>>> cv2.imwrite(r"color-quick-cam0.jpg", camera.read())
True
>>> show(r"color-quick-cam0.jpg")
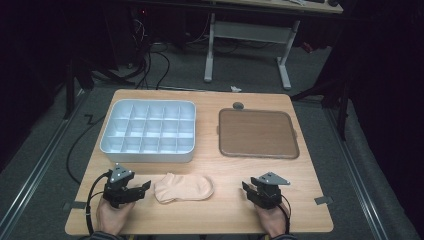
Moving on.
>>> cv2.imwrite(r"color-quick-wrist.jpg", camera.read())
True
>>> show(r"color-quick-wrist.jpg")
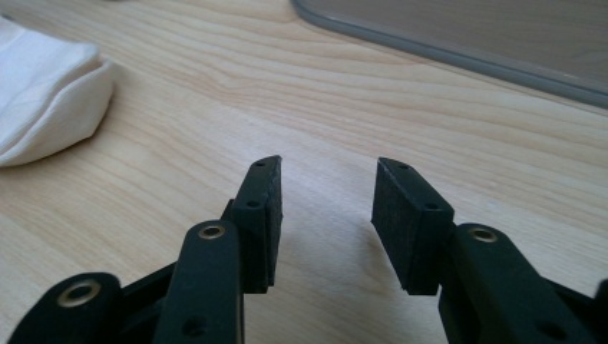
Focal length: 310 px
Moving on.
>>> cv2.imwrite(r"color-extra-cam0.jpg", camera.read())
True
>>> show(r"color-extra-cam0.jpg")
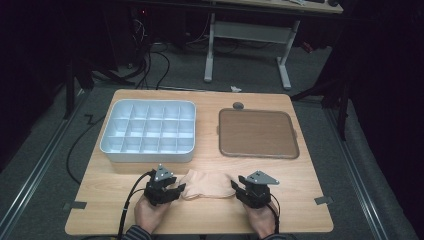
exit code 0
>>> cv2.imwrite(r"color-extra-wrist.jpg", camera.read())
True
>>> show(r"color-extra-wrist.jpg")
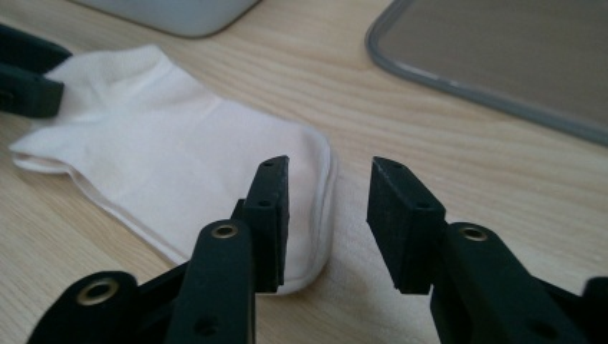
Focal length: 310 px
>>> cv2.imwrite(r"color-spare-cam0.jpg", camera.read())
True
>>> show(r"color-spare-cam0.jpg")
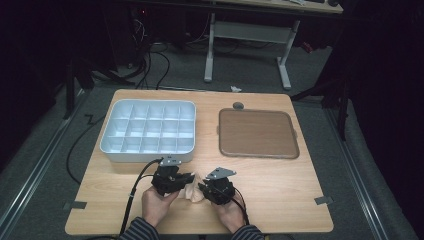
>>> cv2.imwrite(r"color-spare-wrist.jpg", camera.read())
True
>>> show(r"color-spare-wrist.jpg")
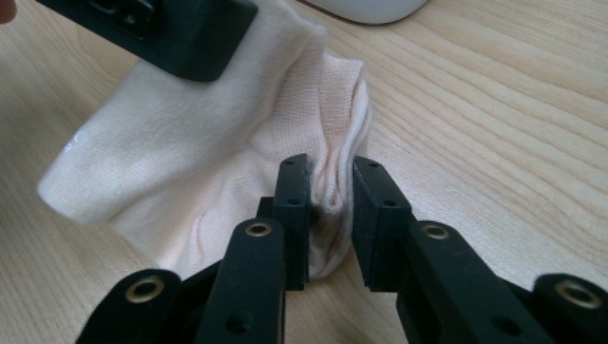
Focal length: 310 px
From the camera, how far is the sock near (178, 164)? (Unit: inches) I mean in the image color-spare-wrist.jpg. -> Approx. 3.3 in
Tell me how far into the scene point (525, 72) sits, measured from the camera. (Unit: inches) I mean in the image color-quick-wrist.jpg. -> Approx. 6.0 in
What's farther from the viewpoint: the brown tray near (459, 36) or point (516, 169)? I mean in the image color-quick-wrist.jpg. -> The brown tray near (459, 36)
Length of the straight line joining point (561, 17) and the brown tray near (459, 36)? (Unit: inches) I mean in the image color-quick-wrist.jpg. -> Approx. 2.4 in
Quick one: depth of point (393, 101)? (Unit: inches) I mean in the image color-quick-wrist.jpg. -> Approx. 5.9 in
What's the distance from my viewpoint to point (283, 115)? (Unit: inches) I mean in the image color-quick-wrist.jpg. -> Approx. 5.8 in
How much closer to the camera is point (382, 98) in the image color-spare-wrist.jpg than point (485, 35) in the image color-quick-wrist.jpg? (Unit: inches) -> 1.2 in
